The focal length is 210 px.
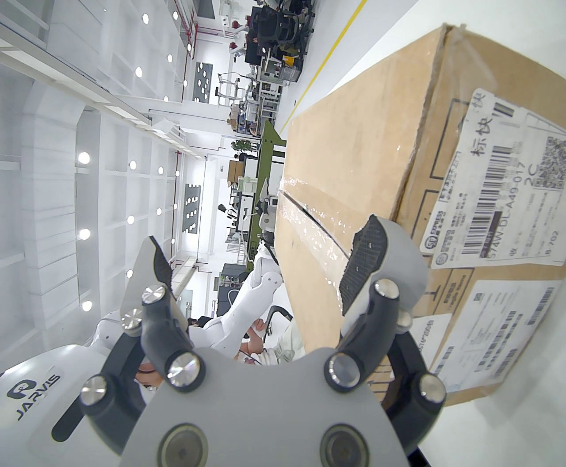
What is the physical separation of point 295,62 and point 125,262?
5739 millimetres

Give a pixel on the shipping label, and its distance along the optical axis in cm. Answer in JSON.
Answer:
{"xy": [499, 186], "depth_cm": 9.4}

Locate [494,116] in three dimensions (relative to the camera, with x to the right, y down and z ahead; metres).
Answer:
(0.099, -0.049, 0.085)

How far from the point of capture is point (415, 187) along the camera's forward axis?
0.093 m

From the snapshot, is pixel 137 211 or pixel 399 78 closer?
pixel 399 78

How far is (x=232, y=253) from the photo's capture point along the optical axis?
6228mm

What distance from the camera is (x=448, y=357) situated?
12.7cm

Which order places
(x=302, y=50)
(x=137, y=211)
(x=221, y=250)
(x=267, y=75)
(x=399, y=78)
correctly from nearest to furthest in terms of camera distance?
(x=399, y=78) → (x=302, y=50) → (x=267, y=75) → (x=137, y=211) → (x=221, y=250)

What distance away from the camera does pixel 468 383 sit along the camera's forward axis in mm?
142

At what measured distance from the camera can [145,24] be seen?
4.265 meters

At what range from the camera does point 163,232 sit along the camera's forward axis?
20.825ft

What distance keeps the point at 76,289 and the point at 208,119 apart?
4.879 m

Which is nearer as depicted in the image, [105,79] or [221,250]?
[105,79]

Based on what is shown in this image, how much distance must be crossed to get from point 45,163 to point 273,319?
4696 millimetres

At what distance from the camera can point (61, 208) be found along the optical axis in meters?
3.635

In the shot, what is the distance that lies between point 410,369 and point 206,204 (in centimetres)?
664.4

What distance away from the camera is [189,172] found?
257.44 inches

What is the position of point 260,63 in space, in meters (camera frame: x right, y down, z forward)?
(-0.301, -3.054, 3.854)
